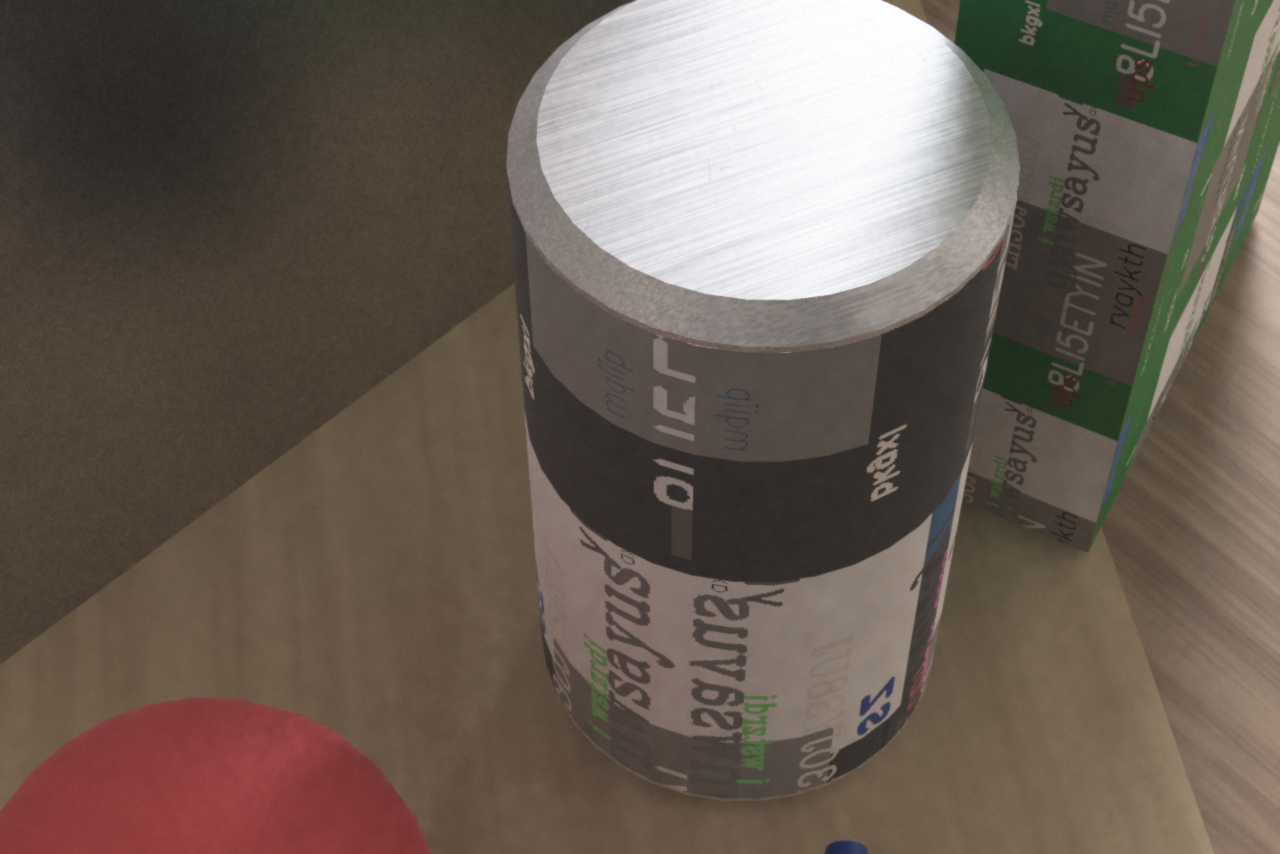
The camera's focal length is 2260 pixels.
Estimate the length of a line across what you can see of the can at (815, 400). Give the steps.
Physical size ≈ 6.3 cm
Endpoints: (524, 400), (979, 400)
Size in the image = 979 - 524 = 455 px
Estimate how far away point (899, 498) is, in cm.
30.6
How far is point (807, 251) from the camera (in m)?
0.275
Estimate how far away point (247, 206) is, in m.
0.361
